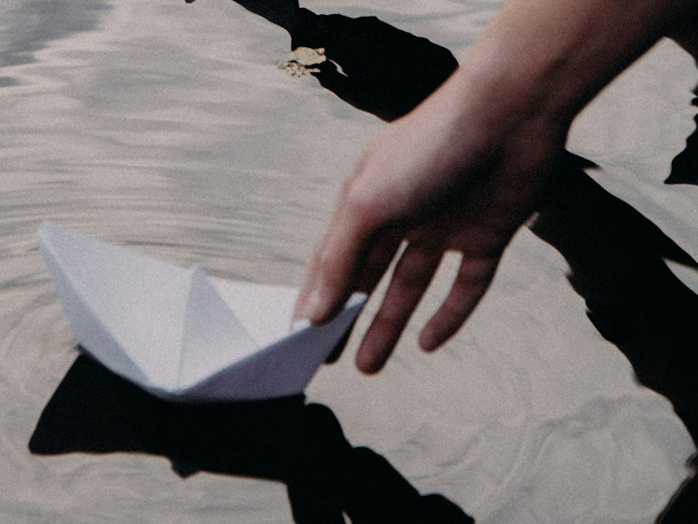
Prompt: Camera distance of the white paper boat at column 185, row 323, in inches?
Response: 54.8

